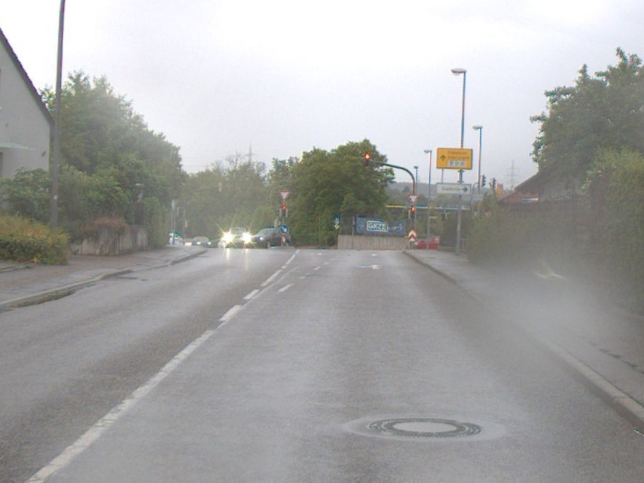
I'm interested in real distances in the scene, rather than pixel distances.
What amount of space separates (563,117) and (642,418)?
57.4 feet

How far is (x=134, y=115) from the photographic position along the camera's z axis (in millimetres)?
76501

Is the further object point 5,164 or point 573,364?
point 5,164

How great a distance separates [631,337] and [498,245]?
19.0m

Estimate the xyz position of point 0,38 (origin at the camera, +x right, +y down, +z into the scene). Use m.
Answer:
(-11.05, -6.68, 44.13)

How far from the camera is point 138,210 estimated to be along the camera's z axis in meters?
45.0

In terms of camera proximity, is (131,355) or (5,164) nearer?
(131,355)

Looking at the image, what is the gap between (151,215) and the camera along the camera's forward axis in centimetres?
5111

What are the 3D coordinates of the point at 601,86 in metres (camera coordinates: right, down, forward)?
(5.72, -3.01, 25.69)

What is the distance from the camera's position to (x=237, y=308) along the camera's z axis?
19748mm

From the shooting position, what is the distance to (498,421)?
30.5ft

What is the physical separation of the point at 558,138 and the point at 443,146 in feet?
102

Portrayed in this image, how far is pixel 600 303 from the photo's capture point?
2041cm

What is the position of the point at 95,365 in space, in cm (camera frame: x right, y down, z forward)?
(-217, 113, 1236)

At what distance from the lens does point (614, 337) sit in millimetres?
14240

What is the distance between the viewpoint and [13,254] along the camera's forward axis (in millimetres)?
30043

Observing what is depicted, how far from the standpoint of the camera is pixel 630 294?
17.7 metres

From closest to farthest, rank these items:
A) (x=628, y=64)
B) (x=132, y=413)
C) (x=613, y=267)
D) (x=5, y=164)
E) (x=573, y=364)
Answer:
(x=132, y=413) < (x=573, y=364) < (x=613, y=267) < (x=628, y=64) < (x=5, y=164)

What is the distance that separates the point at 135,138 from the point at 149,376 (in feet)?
167

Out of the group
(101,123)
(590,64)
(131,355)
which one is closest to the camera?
(131,355)

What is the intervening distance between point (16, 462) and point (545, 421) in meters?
3.74

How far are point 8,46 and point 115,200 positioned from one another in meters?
7.05
